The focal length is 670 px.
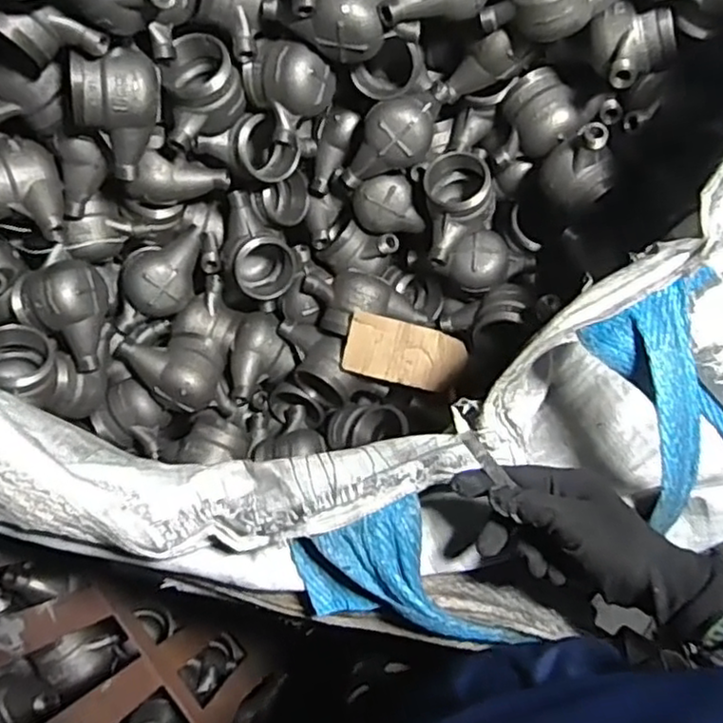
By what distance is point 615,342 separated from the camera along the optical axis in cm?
52.1

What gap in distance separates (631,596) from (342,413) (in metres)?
0.52

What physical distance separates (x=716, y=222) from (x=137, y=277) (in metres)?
0.64

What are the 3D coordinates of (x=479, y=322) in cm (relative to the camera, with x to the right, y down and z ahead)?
(14.8, -4.9, 83.3)

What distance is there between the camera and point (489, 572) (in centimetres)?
55.8

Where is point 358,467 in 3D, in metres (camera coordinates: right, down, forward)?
(-0.002, 0.092, 0.583)

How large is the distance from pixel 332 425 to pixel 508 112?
1.479ft

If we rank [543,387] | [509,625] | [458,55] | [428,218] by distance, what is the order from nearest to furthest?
[509,625], [543,387], [458,55], [428,218]

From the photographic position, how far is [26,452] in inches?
19.54

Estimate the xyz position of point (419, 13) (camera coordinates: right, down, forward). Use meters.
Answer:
(0.057, -0.344, 0.647)

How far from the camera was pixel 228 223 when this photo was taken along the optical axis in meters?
0.87

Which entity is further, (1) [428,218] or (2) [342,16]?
(1) [428,218]

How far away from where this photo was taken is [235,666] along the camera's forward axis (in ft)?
3.40

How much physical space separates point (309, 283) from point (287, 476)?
32.3 cm

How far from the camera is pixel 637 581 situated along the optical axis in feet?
1.38

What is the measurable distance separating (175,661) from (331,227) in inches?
23.23

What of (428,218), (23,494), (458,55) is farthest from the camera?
(428,218)

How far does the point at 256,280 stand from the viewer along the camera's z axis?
2.939 ft

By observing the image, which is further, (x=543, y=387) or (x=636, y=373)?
(x=543, y=387)

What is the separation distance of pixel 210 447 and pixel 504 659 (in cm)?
47.8

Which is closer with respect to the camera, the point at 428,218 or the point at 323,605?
the point at 323,605

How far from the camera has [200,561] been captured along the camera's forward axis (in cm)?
55.7

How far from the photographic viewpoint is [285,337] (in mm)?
881
